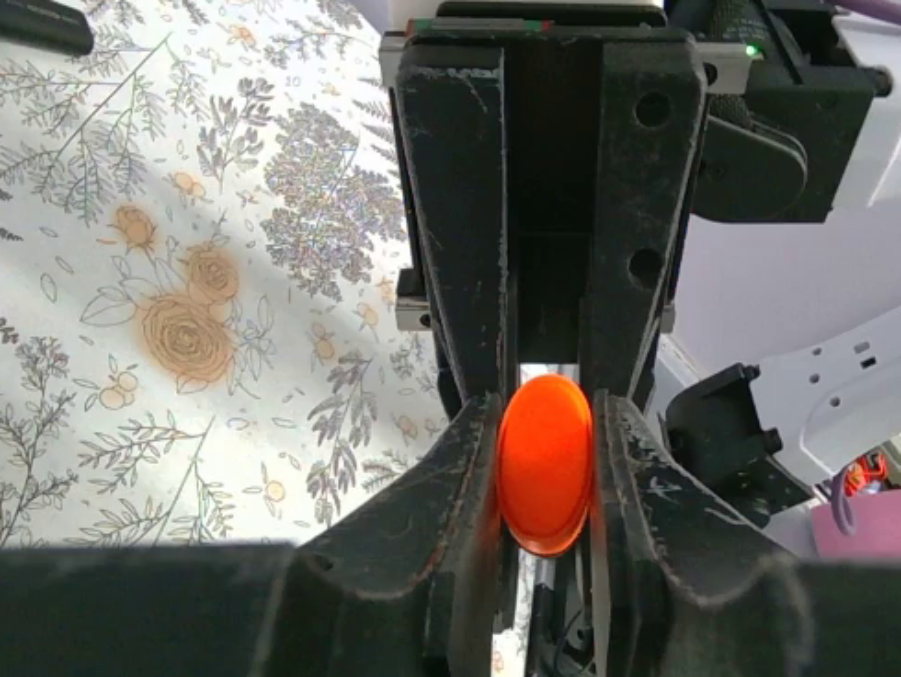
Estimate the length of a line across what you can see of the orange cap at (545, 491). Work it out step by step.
Actual size ≈ 2.8 cm
Edges: (545, 376), (545, 554)
Size in the image = 554 − 376 = 178 px
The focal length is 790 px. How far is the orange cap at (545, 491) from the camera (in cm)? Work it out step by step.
Depth = focal length × actual size / size in the image = 790 × 2.8 / 178 = 12.4 cm
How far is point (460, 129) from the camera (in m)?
0.158
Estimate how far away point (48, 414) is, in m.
0.280
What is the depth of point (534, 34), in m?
0.162
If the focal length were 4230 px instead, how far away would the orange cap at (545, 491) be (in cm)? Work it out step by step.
Depth = focal length × actual size / size in the image = 4230 × 2.8 / 178 = 66.5 cm
